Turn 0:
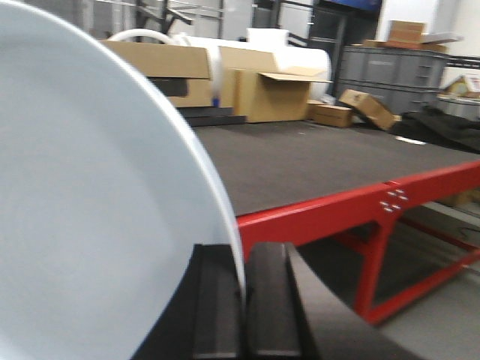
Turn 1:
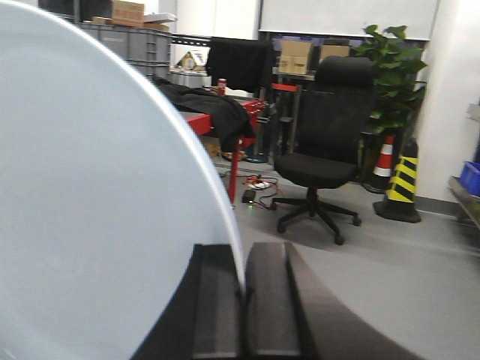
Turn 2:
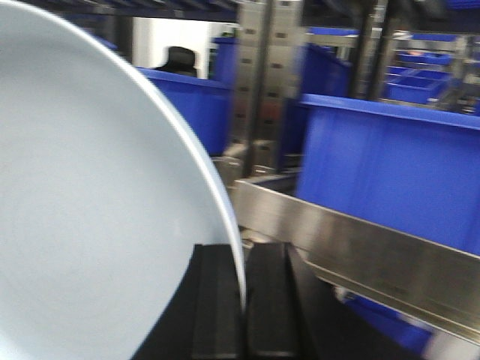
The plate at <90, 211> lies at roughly 14 centimeters from the camera.
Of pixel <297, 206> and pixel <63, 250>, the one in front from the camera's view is pixel <63, 250>.
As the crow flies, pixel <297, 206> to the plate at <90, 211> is 43 centimeters.
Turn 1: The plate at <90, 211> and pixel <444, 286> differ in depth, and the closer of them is the plate at <90, 211>.
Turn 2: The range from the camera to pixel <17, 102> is 14 centimeters.
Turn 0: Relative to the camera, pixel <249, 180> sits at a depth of 94 centimeters.
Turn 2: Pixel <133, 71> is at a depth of 11 centimeters.
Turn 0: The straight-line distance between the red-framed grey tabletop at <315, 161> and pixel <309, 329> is 103 centimeters.
